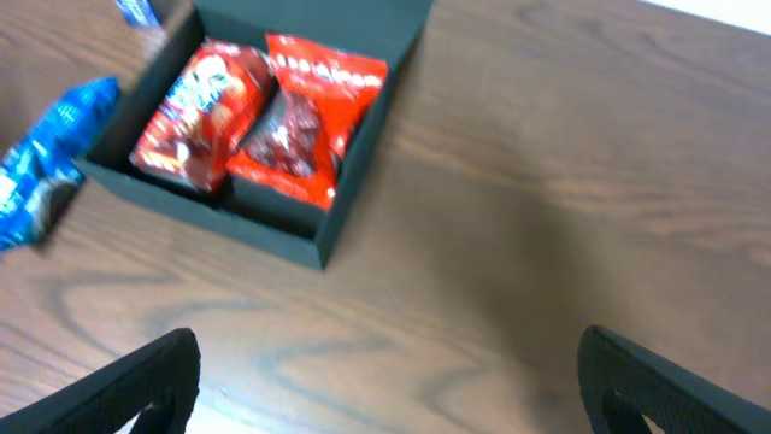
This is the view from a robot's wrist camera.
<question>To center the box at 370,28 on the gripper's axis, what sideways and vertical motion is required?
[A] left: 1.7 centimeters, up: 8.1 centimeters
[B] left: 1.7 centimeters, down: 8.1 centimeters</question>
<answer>A</answer>
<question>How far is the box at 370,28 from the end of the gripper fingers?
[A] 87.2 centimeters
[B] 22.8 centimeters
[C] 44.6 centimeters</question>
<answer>C</answer>
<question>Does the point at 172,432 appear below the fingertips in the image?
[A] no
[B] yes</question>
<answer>B</answer>
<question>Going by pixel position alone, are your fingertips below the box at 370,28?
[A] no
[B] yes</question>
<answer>B</answer>
